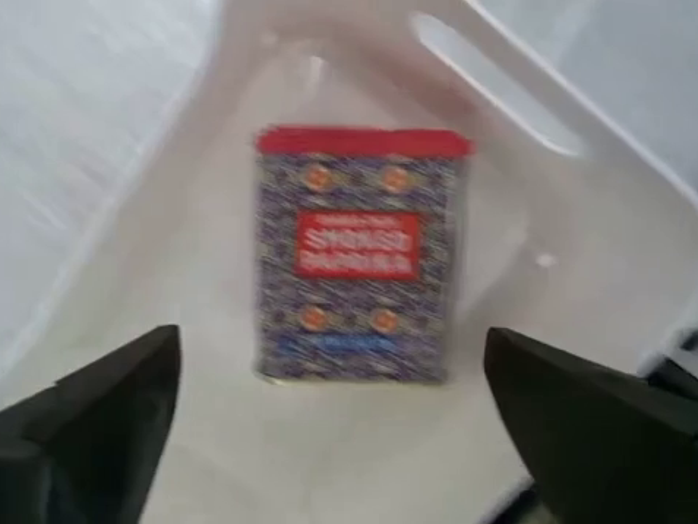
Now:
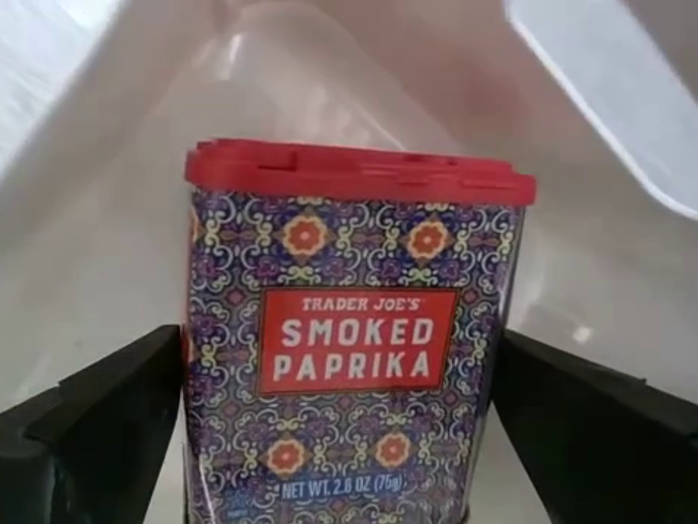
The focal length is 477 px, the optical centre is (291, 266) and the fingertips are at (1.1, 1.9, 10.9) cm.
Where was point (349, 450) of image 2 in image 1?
[353, 317]
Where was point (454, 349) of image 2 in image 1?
[421, 253]
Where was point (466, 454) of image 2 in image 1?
[438, 329]
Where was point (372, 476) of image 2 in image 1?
[370, 337]
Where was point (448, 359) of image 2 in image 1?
[418, 260]
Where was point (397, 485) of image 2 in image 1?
[387, 345]
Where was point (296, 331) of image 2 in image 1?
[317, 237]
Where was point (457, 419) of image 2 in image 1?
[427, 302]
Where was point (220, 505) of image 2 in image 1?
[272, 345]
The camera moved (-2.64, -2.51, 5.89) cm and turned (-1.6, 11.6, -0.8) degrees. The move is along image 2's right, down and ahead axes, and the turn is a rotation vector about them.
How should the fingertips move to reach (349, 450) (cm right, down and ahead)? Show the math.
Match in image 1: (353, 317)
Lens distortion: small
Without the rotation = (353, 317) rotated by (1.6, -11.6, 0.8) degrees = (255, 303)
Disparity in y = 303 - 450 = -147 px
Pixels from centre = 303 - 266 = 37 px
Depth = (focal length * move down - pixels from centre * move ahead) / disparity = (477 * (-2.51) - 37 * 5.89) / (-147) = (-1197.27 - 217.93) / (-147) = -1415.2 / (-147) = 9.6 cm
Right of the camera = (x - centre x) * depth / focal length = (349 - 291) * 9.6 / 477 = 1.2 cm
Down from the camera = (y - centre y) * depth / focal length = (450 - 266) * 9.6 / 477 = 3.7 cm
Offset = (right, down, depth) - fingertips = (1.2, 3.7, 9.6) - (1.1, 1.9, 10.9) = (0.1, 1.8, -1.3) cm
Would the fingertips close on that exact spot? maybe
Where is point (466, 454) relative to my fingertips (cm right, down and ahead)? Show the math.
Match in image 1: (438, 329)
Lens distortion: small
Without the rotation = (438, 329) rotated by (1.6, -11.6, 0.8) degrees = (336, 315)
Disparity in y = 315 - 454 = -139 px
Pixels from centre = 315 - 266 = 49 px
Depth = (focal length * move down - pixels from centre * move ahead) / disparity = (477 * (-2.51) - 49 * 5.89) / (-139) = (-1197.27 - 288.61) / (-139) = -1485.88 / (-139) = 10.7 cm
Right of the camera = (x - centre x) * depth / focal length = (466 - 291) * 10.7 / 477 = 3.9 cm
Down from the camera = (y - centre y) * depth / focal length = (454 - 266) * 10.7 / 477 = 4.2 cm
Offset = (right, down, depth) - fingertips = (3.9, 4.2, 10.7) - (1.1, 1.9, 10.9) = (2.8, 2.3, -0.2) cm
Would the fingertips close on that exact spot? no
